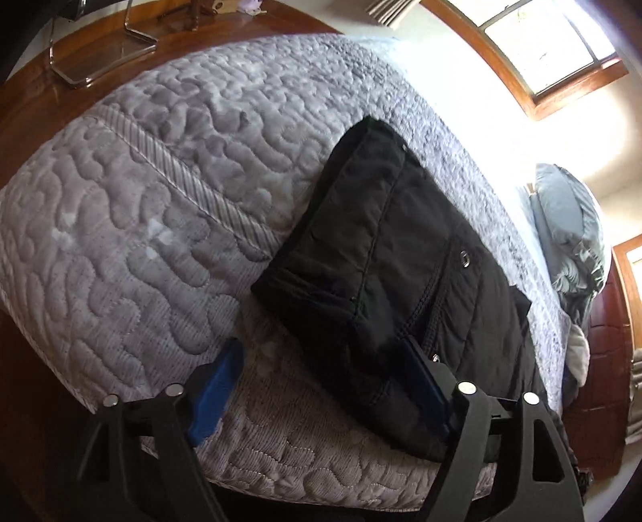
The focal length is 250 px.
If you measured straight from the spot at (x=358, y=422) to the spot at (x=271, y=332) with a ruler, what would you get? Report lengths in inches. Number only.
3.3
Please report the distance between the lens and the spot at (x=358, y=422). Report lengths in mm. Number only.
139
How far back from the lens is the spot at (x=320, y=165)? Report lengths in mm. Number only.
175
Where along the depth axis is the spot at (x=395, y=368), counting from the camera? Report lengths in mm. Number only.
115
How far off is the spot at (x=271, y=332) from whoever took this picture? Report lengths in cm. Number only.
13.4
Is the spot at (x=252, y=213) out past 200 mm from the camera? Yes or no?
No.
